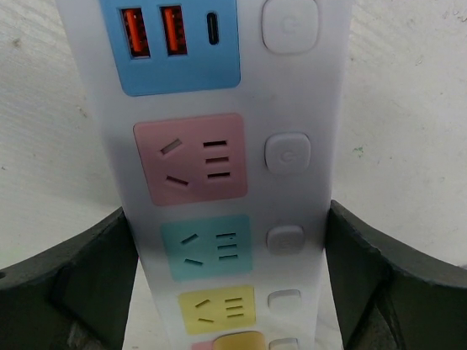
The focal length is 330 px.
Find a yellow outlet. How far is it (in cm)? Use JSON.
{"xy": [212, 310], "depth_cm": 15.0}
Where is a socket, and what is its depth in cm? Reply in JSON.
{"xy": [192, 156], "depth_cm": 10.4}
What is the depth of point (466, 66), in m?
0.137
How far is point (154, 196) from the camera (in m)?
0.111
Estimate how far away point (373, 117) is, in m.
0.144
